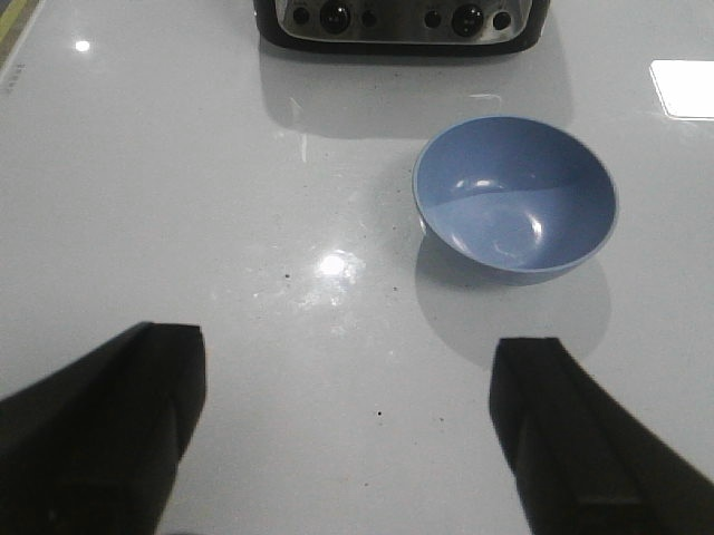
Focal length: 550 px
[INFO] farther one between the spot at pixel (x=180, y=329) and the spot at pixel (x=245, y=508): the spot at pixel (x=245, y=508)
[INFO] the spot at pixel (x=643, y=101) distance from lens: 489 mm
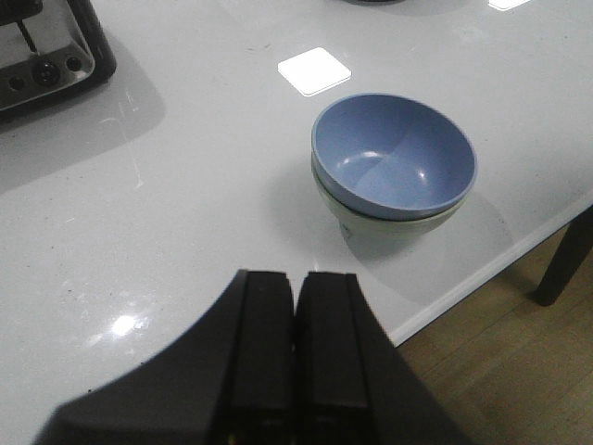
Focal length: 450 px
[INFO] farther one between the spot at pixel (x=451, y=375) and the spot at pixel (x=219, y=128): the spot at pixel (x=451, y=375)
[INFO] the spot at pixel (x=373, y=193) distance from lens: 405 mm
